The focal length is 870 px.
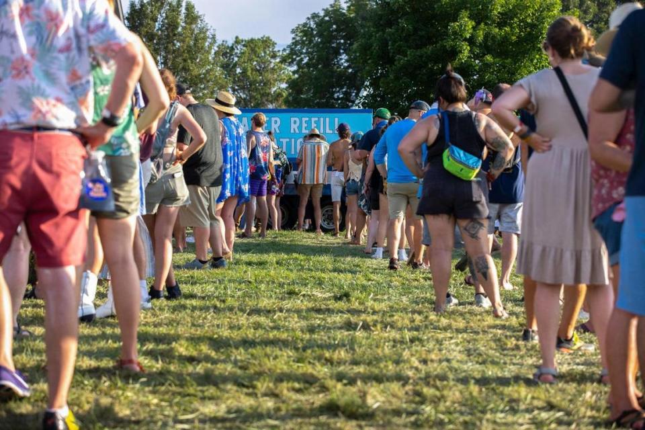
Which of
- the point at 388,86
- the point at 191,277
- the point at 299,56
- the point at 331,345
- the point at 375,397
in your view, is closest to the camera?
the point at 375,397

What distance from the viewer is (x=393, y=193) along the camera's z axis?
35.0ft

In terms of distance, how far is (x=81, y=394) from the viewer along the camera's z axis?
13.4 feet

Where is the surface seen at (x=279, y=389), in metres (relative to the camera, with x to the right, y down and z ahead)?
(-0.21, 0.84, 4.20)

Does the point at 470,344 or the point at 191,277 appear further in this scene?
the point at 191,277

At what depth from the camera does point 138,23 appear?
162 feet

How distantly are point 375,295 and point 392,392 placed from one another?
3712mm

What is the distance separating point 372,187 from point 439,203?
5648mm

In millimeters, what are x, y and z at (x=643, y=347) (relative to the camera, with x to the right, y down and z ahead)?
(1266, 521, 3422)

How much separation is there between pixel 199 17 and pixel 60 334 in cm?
4904

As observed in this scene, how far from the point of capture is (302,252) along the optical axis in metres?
12.4

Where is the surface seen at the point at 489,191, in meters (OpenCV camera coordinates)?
(1.57, -0.22, 8.13)

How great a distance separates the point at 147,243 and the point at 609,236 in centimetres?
411

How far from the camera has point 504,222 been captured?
27.3 feet

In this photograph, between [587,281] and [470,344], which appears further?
[470,344]

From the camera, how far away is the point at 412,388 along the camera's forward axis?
4.32 meters

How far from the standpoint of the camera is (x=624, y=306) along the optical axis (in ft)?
11.3

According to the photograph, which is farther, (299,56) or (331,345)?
(299,56)

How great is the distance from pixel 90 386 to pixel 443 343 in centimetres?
237

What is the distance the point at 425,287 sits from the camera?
28.3ft

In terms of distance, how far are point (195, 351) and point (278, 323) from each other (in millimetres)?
1240

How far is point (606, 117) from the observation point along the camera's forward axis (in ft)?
11.9

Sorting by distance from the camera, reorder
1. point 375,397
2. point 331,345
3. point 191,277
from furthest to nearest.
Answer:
1. point 191,277
2. point 331,345
3. point 375,397
